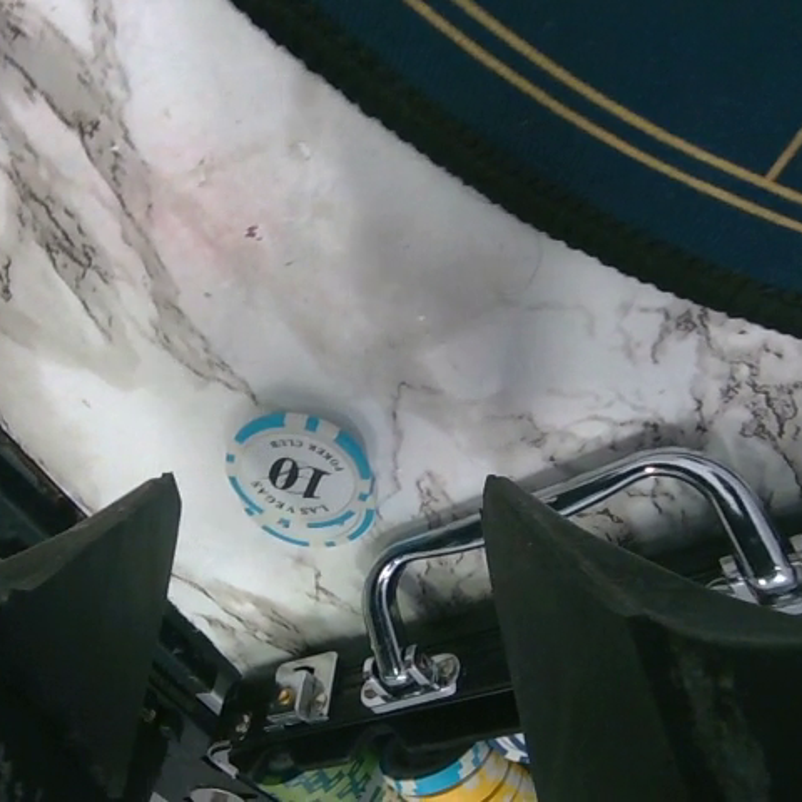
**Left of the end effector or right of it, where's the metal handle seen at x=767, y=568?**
Right

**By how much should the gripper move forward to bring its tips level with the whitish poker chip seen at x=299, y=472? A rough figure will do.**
2 centimeters

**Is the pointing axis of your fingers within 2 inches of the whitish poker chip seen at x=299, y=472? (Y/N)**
Y

